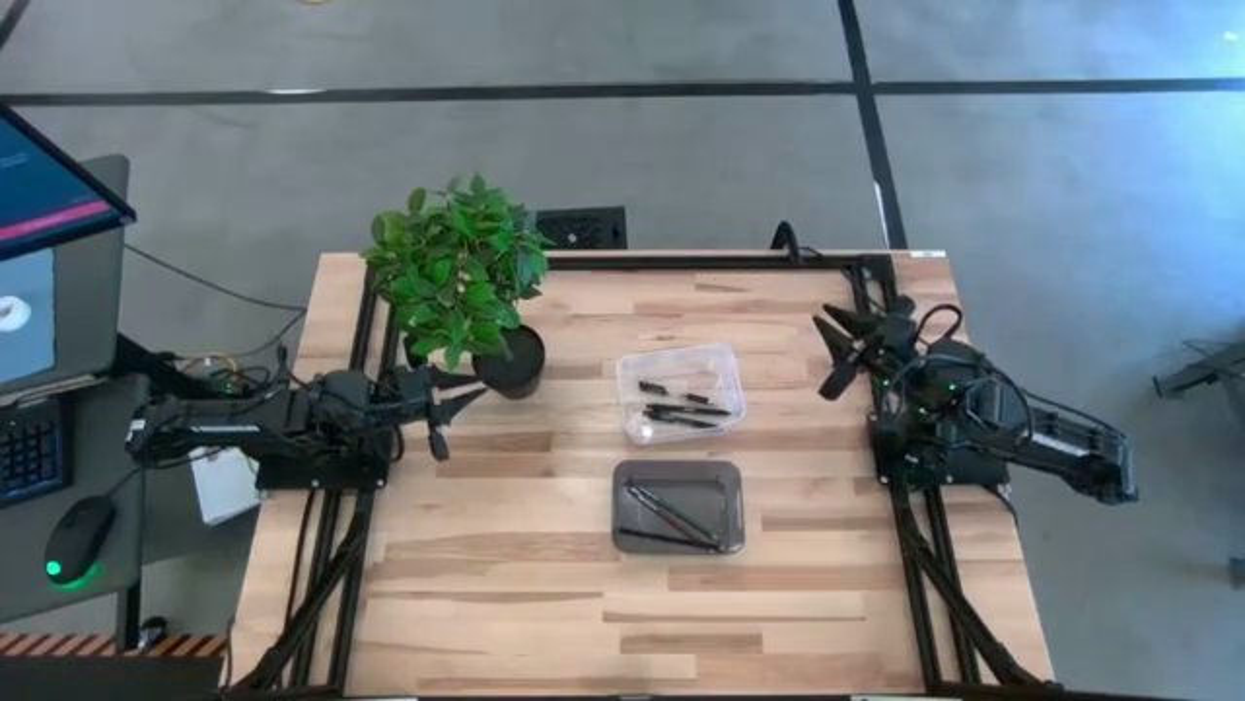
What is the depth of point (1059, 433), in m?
0.821
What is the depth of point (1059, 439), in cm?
81.9
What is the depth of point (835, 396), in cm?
86.0
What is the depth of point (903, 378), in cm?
84.1
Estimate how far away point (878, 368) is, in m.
0.858
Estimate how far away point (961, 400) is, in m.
0.801
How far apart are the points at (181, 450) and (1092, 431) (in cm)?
127.8
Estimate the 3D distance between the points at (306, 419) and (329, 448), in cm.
7.8
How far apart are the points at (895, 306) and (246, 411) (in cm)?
91.5
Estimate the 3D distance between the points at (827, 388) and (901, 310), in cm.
15.7
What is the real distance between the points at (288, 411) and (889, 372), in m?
0.821
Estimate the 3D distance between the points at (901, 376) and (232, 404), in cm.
91.6
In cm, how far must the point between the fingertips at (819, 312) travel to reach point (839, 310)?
2.7
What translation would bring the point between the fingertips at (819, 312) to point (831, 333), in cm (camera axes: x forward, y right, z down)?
-3.0, 0.7, 3.2
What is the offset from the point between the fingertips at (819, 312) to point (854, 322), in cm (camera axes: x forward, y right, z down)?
-1.3, 4.7, 1.5
